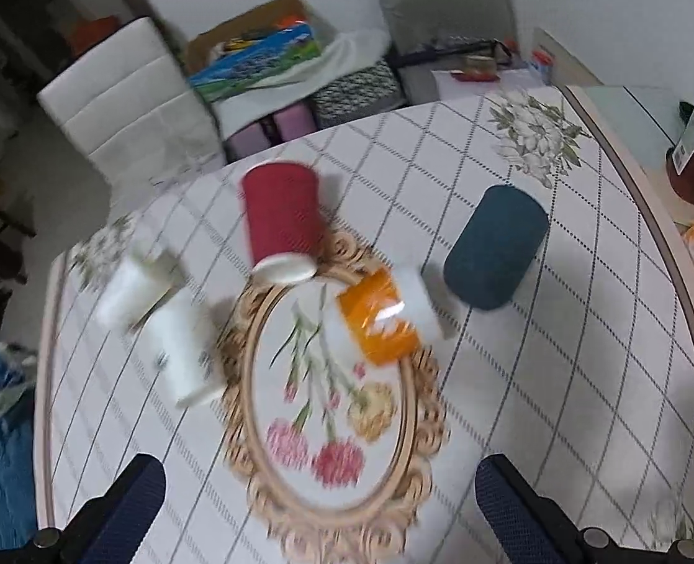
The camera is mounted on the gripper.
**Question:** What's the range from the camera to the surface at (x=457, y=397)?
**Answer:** roughly 32.3 cm

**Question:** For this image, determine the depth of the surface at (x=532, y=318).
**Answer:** roughly 34.0 cm

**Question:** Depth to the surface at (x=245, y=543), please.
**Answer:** roughly 29.5 cm

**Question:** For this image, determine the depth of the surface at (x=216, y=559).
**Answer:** roughly 29.0 cm

